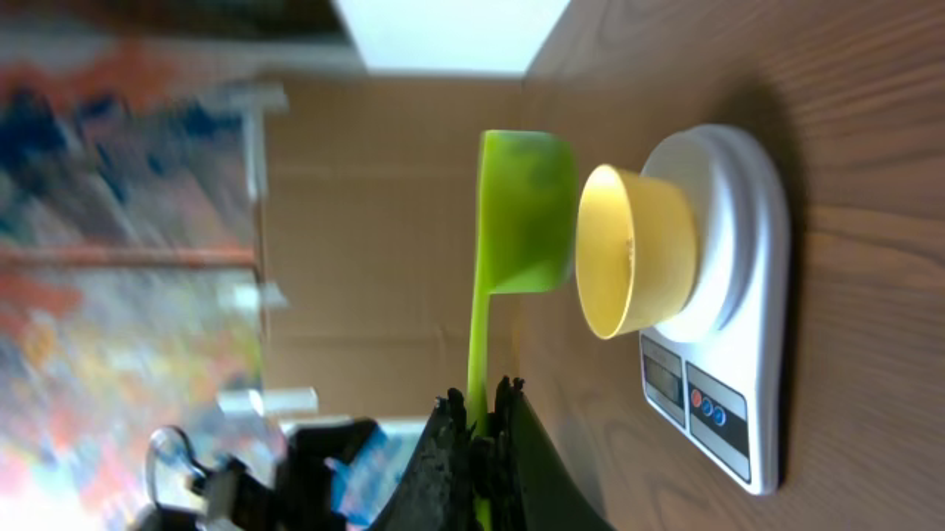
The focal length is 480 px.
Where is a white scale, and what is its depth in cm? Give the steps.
Pixel: (710, 351)
Edges: (713, 460), (716, 125)
Apparent size = √((716 - 713)² + (460 - 125)²) = 335 px
True size ≈ 21.7 cm
Depth = focal length · true size / apparent size = 480 · 21.7 / 335 = 31.1 cm
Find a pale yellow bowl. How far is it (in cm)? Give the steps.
Pixel: (638, 248)
Edges: (637, 174), (637, 329)
Apparent size = 329 - 174 = 155 px
True size ≈ 9.7 cm
Depth = focal length · true size / apparent size = 480 · 9.7 / 155 = 30.0 cm
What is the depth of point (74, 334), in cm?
110.7
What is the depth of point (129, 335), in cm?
111.0
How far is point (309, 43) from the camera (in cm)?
104.2
